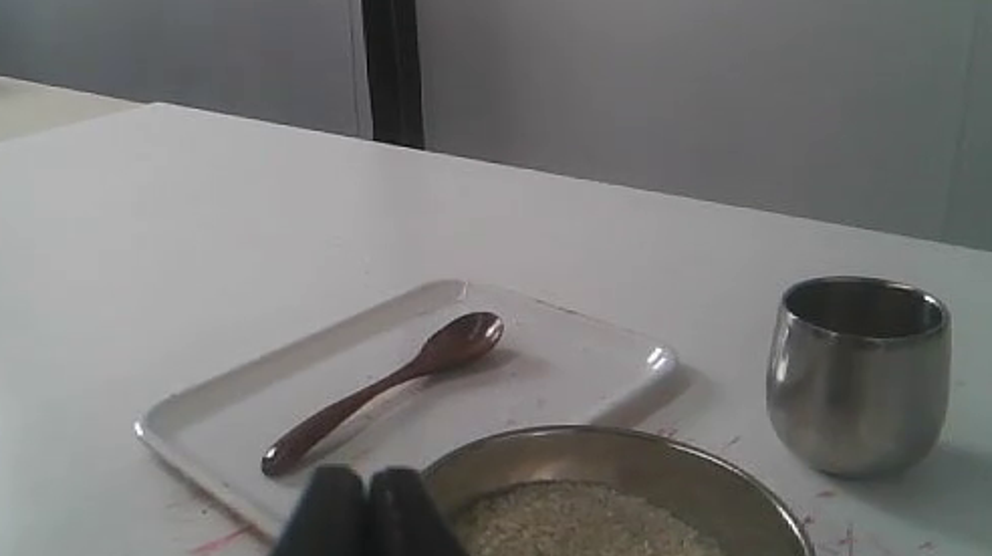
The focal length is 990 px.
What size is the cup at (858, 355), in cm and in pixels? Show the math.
Physical span ≈ 9.9 cm
Endpoints: (858, 276), (858, 478)
Apparent span = 478 - 276 = 202 px
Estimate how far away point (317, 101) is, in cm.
162.4
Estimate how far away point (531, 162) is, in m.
1.47
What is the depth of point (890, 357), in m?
0.43
